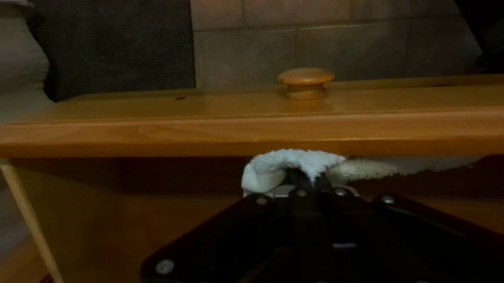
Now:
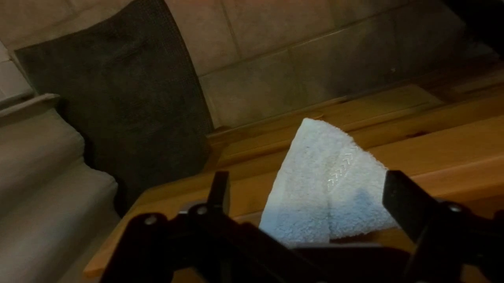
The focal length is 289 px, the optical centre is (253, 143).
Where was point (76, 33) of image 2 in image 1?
out of view
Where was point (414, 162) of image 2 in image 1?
[435, 101]
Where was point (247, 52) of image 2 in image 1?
[253, 19]
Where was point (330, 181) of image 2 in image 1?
moved
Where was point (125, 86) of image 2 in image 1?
[112, 19]
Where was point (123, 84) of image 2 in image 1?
[110, 16]
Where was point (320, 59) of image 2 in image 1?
[325, 49]
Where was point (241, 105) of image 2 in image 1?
[231, 76]
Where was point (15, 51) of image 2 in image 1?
out of view
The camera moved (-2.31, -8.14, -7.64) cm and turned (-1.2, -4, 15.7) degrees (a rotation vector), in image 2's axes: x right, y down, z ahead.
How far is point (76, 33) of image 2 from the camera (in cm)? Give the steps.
Same point in image 1: out of view, so can't triangulate
Depth by eye ≈ 93.1 cm
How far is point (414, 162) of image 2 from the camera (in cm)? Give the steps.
Same point in image 1: (435, 101)
Lens distortion: small
With the camera's turn undone = (435, 101) rotated by (1.2, 4, -15.7) degrees = (445, 40)
Disparity in y = 40 - 162 = -122 px
Pixels from centre = 40 - 143 = -103 px
Depth = (focal length · move down - pixels from centre · move ahead) / disparity = (289 · (-8.14) - (-103) · (-7.64)) / (-122) = (-2352.46 - 786.92) / (-122) = -3139.38 / (-122) = 25.7 cm
